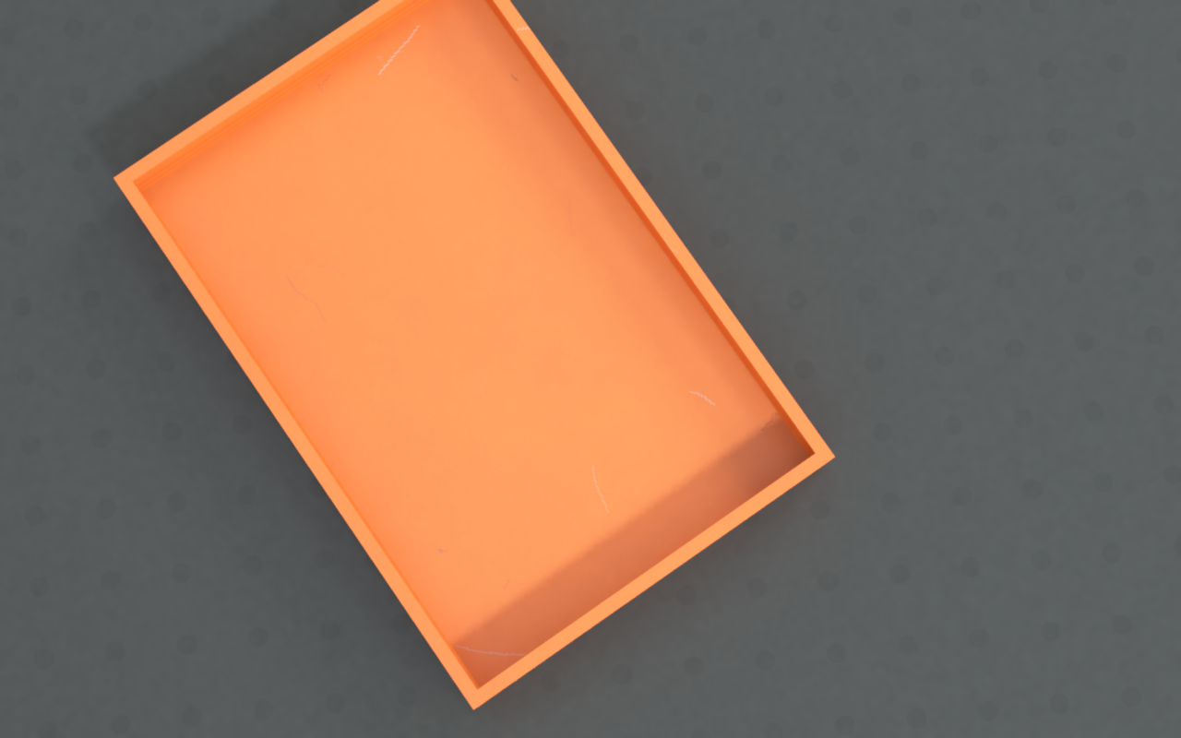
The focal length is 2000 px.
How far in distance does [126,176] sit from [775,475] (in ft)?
0.379

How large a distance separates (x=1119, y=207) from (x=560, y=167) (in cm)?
9.3

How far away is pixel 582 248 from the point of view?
1.079 ft

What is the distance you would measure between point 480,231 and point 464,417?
0.031 m

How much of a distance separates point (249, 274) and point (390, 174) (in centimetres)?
2.8

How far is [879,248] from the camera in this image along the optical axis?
0.332 meters

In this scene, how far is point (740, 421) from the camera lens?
1.067 ft

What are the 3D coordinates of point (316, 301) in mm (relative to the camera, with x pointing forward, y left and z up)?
(328, 45, 11)

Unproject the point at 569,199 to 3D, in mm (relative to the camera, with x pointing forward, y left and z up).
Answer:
(330, 3, 28)

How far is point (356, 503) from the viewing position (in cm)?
32.4

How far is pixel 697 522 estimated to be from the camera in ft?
1.060

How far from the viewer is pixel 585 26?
337 millimetres

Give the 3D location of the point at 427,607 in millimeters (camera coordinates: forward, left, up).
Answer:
(321, 26, -38)

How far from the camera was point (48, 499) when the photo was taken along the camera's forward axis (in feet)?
1.072

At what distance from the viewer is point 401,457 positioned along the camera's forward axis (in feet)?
1.065

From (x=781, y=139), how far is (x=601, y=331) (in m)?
0.045

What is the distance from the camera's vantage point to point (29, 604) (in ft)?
1.065
